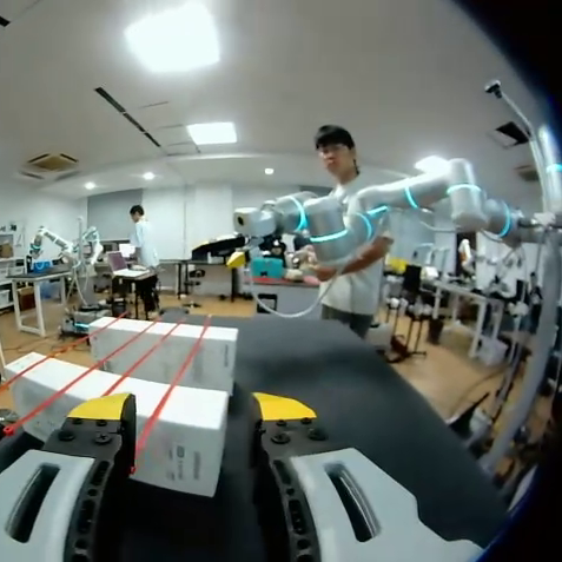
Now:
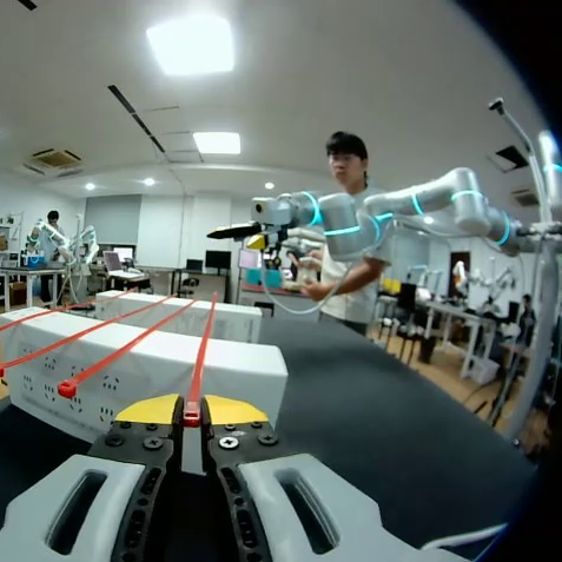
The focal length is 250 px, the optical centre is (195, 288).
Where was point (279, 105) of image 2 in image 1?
[270, 92]
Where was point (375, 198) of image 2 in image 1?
[367, 191]
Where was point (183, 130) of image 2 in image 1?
[176, 123]
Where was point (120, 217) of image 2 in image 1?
[123, 212]
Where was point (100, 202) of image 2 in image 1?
[101, 199]
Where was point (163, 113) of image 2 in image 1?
[153, 109]
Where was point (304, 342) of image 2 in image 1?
[291, 349]
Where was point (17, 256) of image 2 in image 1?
[23, 261]
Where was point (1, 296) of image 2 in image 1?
[11, 302]
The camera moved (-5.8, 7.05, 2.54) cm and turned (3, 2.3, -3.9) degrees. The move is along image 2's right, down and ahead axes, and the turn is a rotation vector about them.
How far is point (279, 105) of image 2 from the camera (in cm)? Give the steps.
In image 1: (270, 92)
Lens distortion: too large to triangulate
Depth: about 194.0 cm
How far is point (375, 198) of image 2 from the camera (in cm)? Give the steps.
In image 1: (367, 191)
Lens distortion: too large to triangulate
Depth: about 71.5 cm
